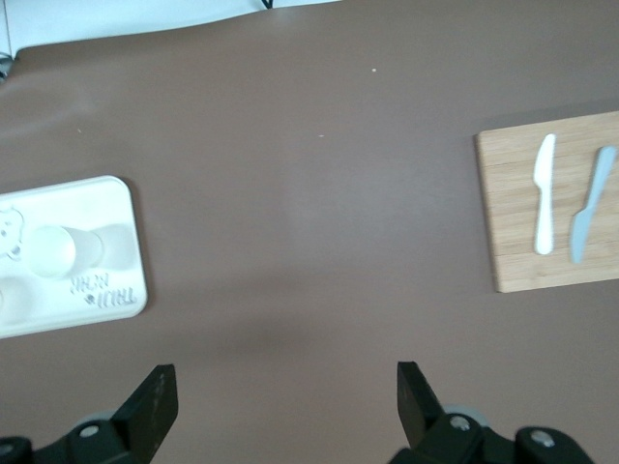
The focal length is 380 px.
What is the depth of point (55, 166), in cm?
58.9
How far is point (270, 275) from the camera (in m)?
0.573
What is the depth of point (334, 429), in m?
0.570
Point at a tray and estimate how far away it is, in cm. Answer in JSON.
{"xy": [107, 198], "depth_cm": 58.2}
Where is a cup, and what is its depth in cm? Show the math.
Position in the image: (48, 249)
Endpoints: (63, 226), (63, 276)
Apparent span = 276 - 226 = 50 px
True span: about 7.0 cm
Distance = focal length * true span / apparent span = 380 * 7.0 / 50 = 53.2 cm
